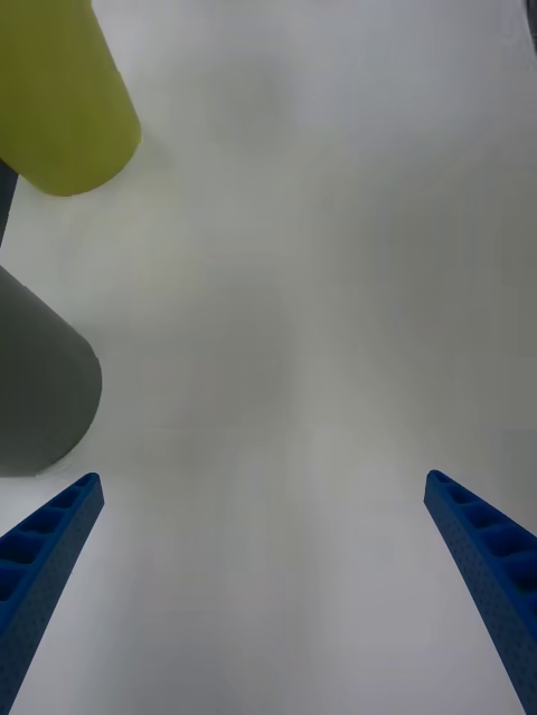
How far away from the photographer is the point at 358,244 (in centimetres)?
43.2

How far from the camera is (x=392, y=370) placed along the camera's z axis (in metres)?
0.387

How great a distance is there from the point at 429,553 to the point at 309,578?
0.095 metres

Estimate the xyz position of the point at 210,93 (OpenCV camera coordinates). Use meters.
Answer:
(-0.068, -0.324, 0.529)

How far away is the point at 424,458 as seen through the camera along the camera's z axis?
359mm

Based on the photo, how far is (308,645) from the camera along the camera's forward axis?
1.087 feet

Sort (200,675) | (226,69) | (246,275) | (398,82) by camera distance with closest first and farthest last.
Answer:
(200,675) → (246,275) → (398,82) → (226,69)

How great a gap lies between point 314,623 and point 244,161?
455 mm

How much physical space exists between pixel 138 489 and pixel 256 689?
0.183m

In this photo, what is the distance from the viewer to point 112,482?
40.1 centimetres

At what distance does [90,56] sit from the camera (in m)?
0.416

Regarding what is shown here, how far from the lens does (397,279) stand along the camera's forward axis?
16.28 inches

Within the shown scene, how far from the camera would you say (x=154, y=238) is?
0.477 meters

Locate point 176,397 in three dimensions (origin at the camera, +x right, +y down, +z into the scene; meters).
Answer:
(-0.086, 0.035, 0.415)

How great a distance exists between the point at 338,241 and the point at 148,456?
0.276m

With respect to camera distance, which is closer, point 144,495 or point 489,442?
point 489,442

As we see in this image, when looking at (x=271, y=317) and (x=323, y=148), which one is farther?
(x=323, y=148)
